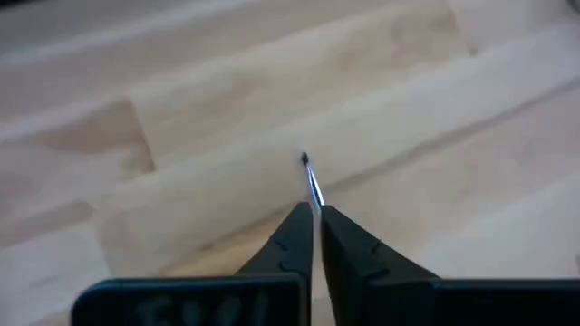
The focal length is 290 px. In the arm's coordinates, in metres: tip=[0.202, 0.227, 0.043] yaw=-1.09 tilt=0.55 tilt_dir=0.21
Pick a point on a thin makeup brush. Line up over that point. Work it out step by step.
Thin makeup brush: pixel (311, 181)
Spot straight below the gripper: (300, 217)
Error right in the picture ≈ 0.005 m
Error up in the picture ≈ 0.018 m
Picture right, in the arm's axes = (cos(yaw), sin(yaw)) = (cos(-1.09), sin(-1.09)) = (0.462, -0.887)
Picture up, in the arm's axes = (-sin(yaw), cos(yaw)) = (0.887, 0.462)
Move = error right × picture right + error up × picture up = 0.005 × (0.462, -0.887) + 0.018 × (0.887, 0.462) = (0.018, 0.004) m
Target = tip + move = (0.202, 0.227) + (0.018, 0.004) = (0.220, 0.231) m
Length of the move = √(0.018² + 0.004²) = 0.018 m
Lined up already (within 0.02 m)? 0.018 < 0.02, so yes
